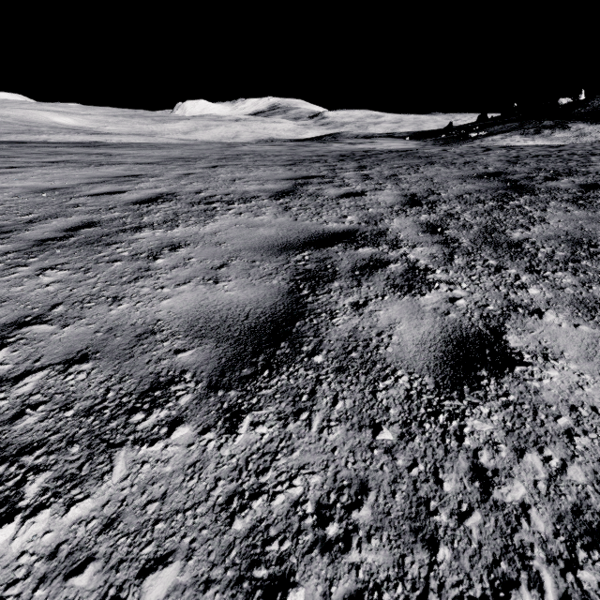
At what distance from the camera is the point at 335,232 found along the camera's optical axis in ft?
11.2

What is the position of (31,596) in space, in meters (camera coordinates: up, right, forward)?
(-0.78, -0.71, 0.79)

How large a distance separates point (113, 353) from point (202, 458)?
856 millimetres

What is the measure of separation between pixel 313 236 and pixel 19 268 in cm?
264

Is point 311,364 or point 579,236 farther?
point 579,236

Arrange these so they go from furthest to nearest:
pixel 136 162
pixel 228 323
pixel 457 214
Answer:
pixel 136 162 > pixel 457 214 > pixel 228 323

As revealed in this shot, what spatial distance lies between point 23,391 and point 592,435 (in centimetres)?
248

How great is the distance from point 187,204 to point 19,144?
12.1 m

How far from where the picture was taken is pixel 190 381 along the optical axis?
1.45 meters

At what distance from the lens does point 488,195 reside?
195 inches

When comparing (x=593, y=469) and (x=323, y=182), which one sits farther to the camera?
(x=323, y=182)

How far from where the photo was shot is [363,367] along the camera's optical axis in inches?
60.7

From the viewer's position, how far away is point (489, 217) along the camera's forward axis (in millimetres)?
3938

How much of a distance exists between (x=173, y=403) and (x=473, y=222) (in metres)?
3.94

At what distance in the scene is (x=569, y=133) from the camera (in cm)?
2855

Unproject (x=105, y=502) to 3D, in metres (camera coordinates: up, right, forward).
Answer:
(-0.67, -0.64, 0.99)

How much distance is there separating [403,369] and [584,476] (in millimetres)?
729

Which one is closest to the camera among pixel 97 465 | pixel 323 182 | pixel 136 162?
pixel 97 465

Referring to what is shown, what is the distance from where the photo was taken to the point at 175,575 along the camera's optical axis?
833 mm

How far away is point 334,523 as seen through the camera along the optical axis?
95cm

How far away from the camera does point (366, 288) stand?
7.47 ft

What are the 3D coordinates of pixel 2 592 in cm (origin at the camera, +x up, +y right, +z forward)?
(-78, -79, 80)

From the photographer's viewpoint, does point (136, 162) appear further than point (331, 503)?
Yes
